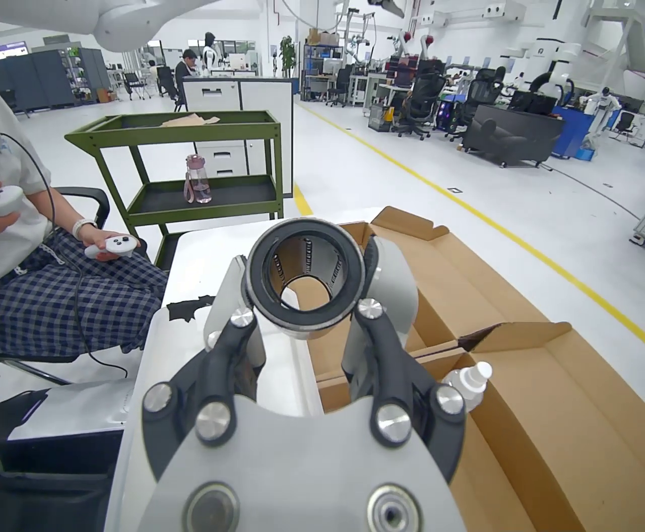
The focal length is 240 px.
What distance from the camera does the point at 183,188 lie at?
1.214 m

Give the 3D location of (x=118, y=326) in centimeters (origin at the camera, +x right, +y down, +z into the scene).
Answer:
(-42.6, 14.9, 52.1)

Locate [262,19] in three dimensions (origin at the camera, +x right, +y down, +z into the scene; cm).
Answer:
(-108.9, -534.1, 504.1)

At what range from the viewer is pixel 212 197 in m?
1.150

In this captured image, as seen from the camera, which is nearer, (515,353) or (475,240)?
(515,353)

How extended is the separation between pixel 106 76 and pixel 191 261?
6902mm

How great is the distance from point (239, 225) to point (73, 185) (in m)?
2.580

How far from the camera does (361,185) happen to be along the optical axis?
240.5 centimetres

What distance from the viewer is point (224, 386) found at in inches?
2.62

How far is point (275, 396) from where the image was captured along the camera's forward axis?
1.111ft

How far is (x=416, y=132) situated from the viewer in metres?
4.194

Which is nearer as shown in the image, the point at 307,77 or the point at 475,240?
the point at 475,240

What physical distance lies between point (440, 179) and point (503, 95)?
7.289 ft

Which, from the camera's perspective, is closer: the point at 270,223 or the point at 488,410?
the point at 488,410

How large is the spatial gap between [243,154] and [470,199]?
2.104 meters

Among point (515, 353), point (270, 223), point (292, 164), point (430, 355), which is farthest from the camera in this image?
point (292, 164)

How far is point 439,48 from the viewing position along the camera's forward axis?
18.559 ft

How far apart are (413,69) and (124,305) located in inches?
206.01

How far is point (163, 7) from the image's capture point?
1.158ft

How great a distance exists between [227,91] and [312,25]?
5.323 m

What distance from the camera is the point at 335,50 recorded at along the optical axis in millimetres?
5184

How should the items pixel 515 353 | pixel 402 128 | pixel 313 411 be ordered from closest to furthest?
pixel 313 411 < pixel 515 353 < pixel 402 128

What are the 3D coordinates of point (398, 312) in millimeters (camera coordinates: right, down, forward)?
(36, 22, 99)
